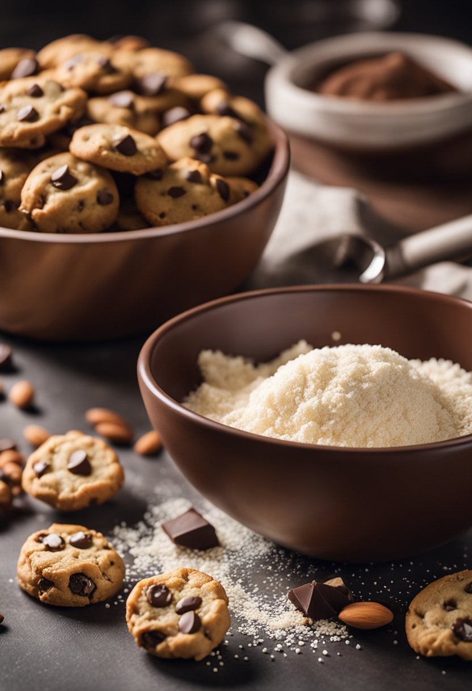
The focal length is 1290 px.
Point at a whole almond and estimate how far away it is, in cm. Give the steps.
Pixel: (366, 615)
Opposite edges: (337, 615), (392, 616)
Size in pixels = sqrt((392 - 337)**2 + (616 - 615)**2) = 55 px
True size ~ 2.2 cm
Depth = focal length * true size / size in pixels = 1290 * 2.2 / 55 = 51.6 cm
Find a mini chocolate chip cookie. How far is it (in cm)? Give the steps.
Pixel: (217, 144)
Opposite edges: (158, 134), (270, 150)
Size in pixels = sqrt((270 - 158)**2 + (150 - 134)**2) = 113 px
True size ~ 6.2 cm
Depth = focal length * true size / size in pixels = 1290 * 6.2 / 113 = 70.8 cm
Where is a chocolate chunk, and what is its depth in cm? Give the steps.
Pixel: (319, 600)
Opposite edges: (287, 596), (350, 602)
Size in pixels = sqrt((350 - 287)**2 + (602 - 596)**2) = 63 px
True size ~ 2.5 cm
Depth = focal length * true size / size in pixels = 1290 * 2.5 / 63 = 51.2 cm
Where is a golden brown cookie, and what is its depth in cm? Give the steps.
Pixel: (70, 566)
Opposite edges: (19, 560), (123, 573)
Size in pixels = sqrt((123 - 19)**2 + (573 - 560)**2) = 105 px
True size ~ 4.3 cm
Depth = focal length * true size / size in pixels = 1290 * 4.3 / 105 = 52.8 cm
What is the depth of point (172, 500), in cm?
59.1
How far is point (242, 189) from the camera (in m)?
0.702
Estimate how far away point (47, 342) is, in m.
0.723
